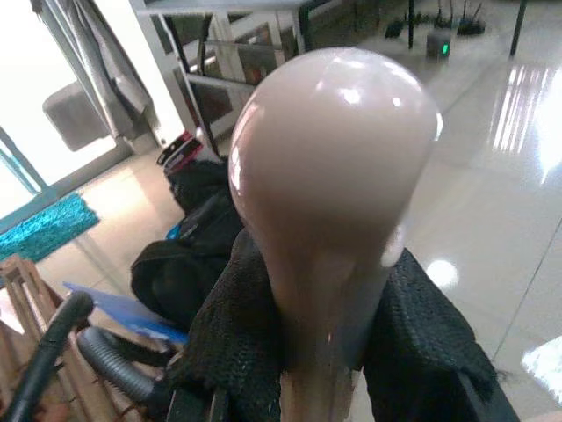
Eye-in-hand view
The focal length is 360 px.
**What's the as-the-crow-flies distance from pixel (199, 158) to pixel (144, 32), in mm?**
Around 600 millimeters.

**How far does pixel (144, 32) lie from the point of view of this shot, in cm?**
Around 127.8 centimeters.

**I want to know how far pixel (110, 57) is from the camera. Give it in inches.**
Around 57.1 inches.

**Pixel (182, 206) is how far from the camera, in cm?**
Around 105.9 centimeters.

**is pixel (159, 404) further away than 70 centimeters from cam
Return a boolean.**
False

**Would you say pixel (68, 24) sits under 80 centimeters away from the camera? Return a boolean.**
False

